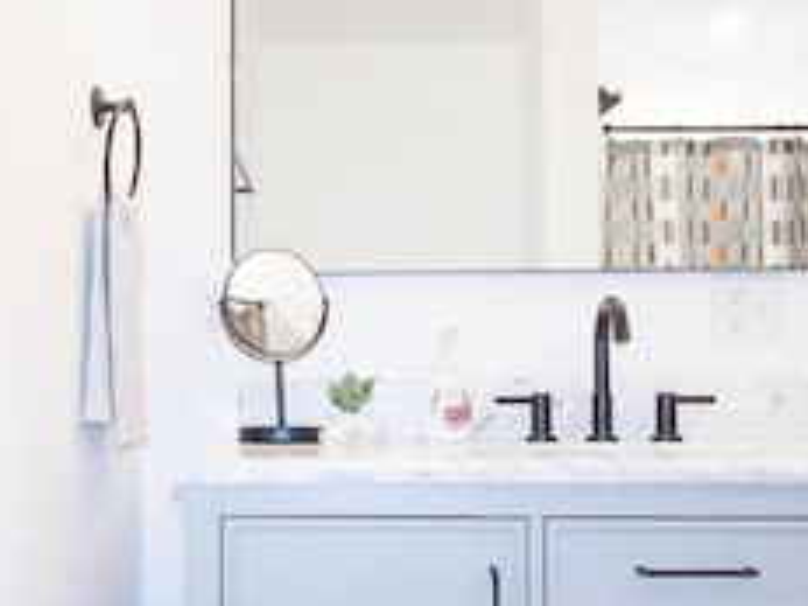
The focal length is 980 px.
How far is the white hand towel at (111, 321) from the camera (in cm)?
151.6
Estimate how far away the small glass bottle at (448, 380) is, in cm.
180.8
